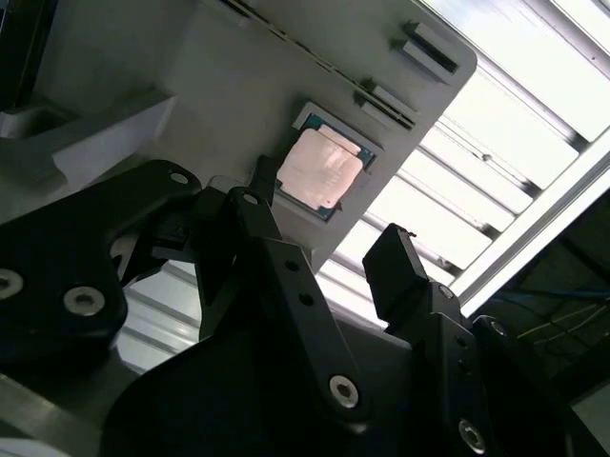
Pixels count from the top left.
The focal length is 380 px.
Depth to the cpu at (321, 170), please. Report lengths in metres.
0.233 m
Depth to the spot at (403, 393), please. Report lengths in metres.
0.077 m
Depth to the spot at (456, 233), please. Report lengths in metres.
0.277 m
